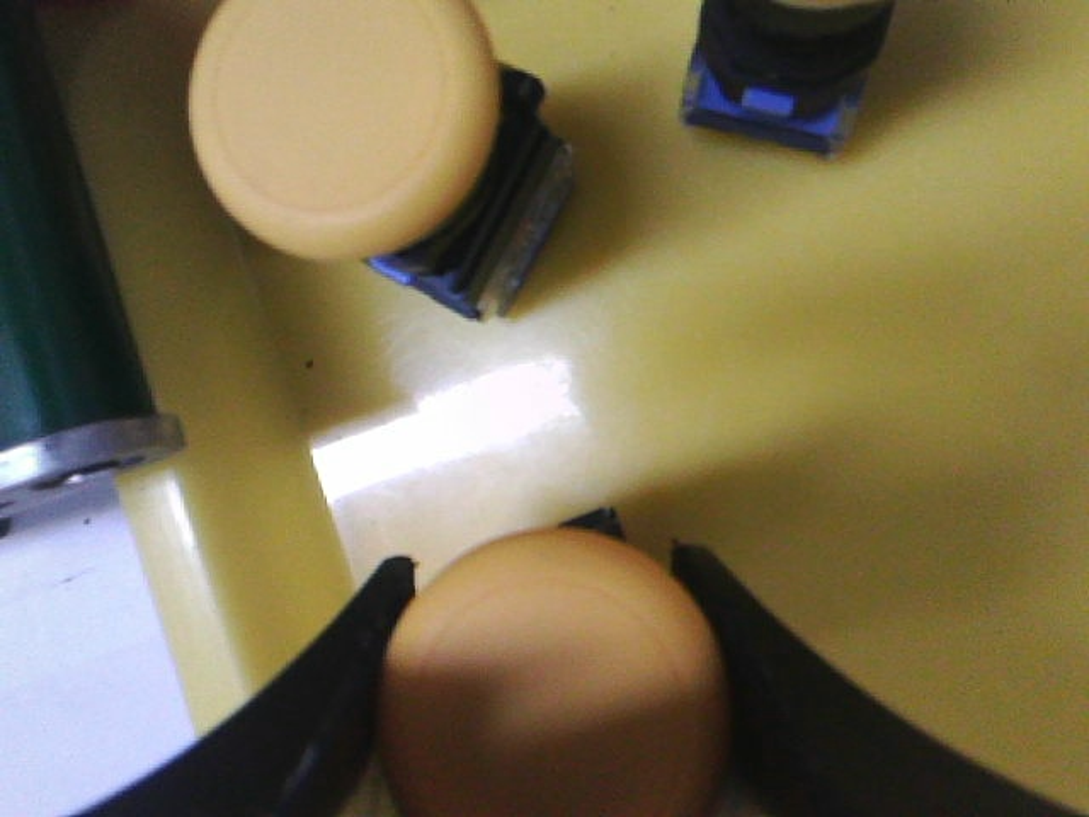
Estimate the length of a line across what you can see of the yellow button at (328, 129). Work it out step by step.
Physical size ≈ 3.7 cm
Endpoints: (193, 129), (494, 129)
Apparent size = 494 - 193 = 301 px
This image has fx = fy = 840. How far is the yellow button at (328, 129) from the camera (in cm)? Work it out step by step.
Distance from the camera = focal length * physical size / apparent size = 840 * 3.7 / 301 = 10.3 cm
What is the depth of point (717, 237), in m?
0.166
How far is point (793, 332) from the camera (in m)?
0.163
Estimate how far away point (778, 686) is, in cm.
7.8
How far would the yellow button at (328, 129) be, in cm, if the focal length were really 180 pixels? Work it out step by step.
Distance from the camera = focal length * physical size / apparent size = 180 * 3.7 / 301 = 2.2 cm
